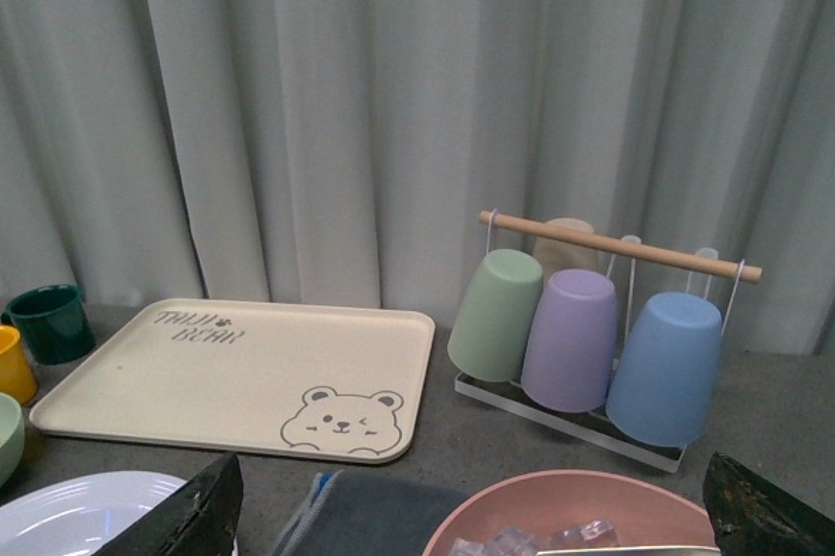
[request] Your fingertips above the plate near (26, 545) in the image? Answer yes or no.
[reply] yes
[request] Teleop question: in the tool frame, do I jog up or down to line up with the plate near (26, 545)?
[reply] down
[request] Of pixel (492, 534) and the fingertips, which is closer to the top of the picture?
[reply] the fingertips
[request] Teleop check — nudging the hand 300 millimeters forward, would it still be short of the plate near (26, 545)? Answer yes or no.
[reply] no
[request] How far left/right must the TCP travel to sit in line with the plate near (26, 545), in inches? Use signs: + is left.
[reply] +11.3
